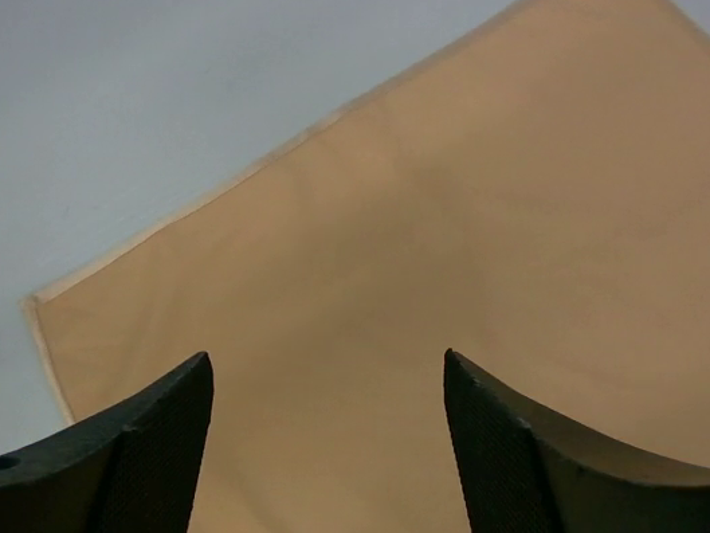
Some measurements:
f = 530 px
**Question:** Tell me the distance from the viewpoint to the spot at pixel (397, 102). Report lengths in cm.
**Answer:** Its depth is about 36.4cm.

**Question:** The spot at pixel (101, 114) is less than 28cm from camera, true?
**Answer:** no

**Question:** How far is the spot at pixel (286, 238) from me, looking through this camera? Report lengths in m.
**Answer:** It's roughly 0.343m from the lens.

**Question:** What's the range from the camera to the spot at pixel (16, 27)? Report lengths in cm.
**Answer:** Maybe 40.1cm.

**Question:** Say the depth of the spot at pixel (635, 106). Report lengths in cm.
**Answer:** Estimated at 35.1cm.

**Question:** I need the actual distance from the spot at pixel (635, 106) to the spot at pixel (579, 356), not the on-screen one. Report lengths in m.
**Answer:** Around 0.169m, point to point.

